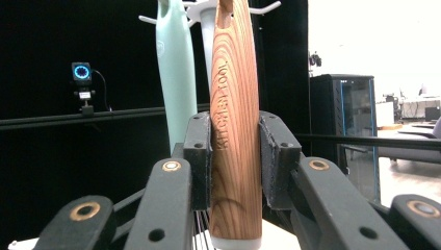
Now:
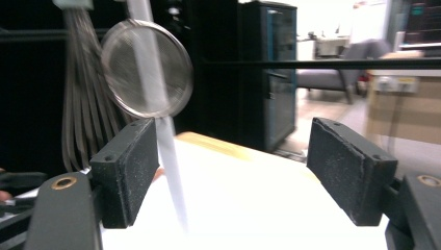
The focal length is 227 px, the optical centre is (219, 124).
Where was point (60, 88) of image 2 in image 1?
[142, 155]
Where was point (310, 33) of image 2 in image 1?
[388, 95]
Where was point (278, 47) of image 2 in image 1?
[353, 117]
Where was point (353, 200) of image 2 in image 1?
on the gripper
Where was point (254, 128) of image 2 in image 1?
hidden
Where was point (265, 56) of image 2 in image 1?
[339, 128]
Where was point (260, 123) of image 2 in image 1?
hidden
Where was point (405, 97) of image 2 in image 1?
out of view
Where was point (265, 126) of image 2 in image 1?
hidden
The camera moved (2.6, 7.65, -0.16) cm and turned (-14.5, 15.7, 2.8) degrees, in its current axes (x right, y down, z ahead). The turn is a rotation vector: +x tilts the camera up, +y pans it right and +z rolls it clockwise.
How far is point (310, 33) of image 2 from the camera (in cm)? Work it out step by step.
Same point in image 1: (388, 95)
Lens distortion: small
With the camera's turn undone = (388, 95) rotated by (14.5, -15.7, -2.8) degrees = (310, 36)
Parallax in y = 36 - 33 = 3 px, too small to triangulate
Estimated depth ≈ 443.8 cm
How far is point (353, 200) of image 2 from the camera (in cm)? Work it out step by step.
Same point in image 1: it moves with the camera, so can't triangulate
Estimated depth ≈ 7.7 cm
